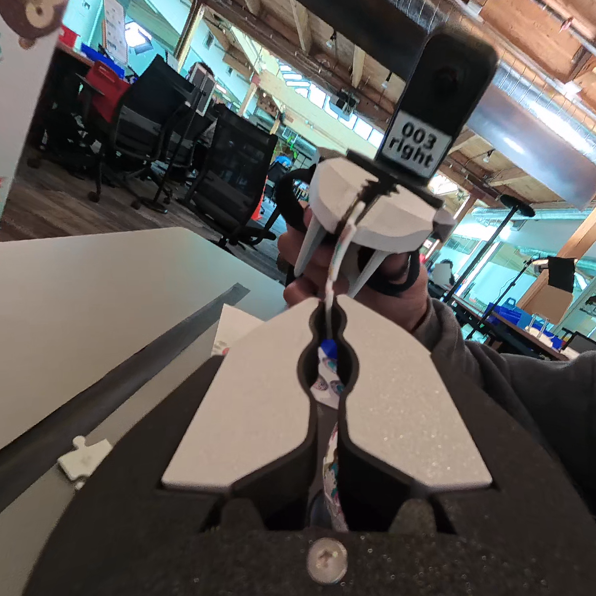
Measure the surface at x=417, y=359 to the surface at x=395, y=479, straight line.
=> approx. 0.037 meters
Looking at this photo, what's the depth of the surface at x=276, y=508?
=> approx. 0.069 meters
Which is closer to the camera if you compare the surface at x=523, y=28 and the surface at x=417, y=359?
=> the surface at x=417, y=359
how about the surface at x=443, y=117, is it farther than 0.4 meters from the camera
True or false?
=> false
